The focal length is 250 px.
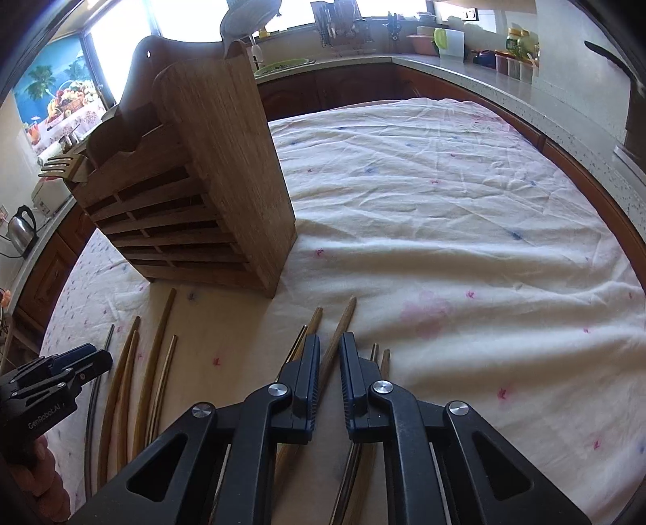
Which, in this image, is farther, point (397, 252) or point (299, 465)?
point (397, 252)

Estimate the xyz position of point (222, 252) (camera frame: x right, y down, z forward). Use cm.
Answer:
(-5.7, -1.3, 12.5)

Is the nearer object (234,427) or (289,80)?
(234,427)

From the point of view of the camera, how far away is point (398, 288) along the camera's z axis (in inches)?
5.49

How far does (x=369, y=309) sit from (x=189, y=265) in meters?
0.119

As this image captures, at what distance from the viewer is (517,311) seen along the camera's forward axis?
0.371ft

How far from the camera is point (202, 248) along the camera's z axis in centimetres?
12.7

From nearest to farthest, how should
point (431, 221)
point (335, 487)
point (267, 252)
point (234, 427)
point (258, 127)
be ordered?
point (234, 427), point (335, 487), point (258, 127), point (267, 252), point (431, 221)

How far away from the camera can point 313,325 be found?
13.6 cm

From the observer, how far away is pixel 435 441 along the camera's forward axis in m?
0.061

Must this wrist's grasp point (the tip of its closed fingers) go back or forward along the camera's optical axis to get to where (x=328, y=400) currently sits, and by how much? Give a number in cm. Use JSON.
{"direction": "back", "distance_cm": 1.8}

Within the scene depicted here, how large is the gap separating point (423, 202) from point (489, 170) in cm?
10.2

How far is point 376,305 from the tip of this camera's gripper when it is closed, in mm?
34

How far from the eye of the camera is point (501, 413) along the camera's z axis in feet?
0.282

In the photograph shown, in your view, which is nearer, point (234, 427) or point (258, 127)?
point (234, 427)

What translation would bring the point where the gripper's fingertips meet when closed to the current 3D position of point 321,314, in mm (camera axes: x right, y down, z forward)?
(-5, -16, 10)

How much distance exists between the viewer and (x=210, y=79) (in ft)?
0.228

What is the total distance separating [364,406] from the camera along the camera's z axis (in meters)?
0.073

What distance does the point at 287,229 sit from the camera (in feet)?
0.544

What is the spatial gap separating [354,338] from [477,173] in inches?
7.73

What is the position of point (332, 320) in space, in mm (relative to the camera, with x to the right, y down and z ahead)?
(2, 24, 136)

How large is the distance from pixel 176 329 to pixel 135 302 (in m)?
0.074

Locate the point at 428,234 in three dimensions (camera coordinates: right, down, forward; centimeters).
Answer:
(6.8, -2.9, 15.9)

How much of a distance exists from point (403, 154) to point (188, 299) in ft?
0.792

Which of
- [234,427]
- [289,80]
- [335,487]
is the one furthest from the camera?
[289,80]

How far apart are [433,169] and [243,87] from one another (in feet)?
0.604

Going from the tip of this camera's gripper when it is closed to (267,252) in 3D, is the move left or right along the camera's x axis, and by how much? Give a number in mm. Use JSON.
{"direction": "left", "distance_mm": 37}
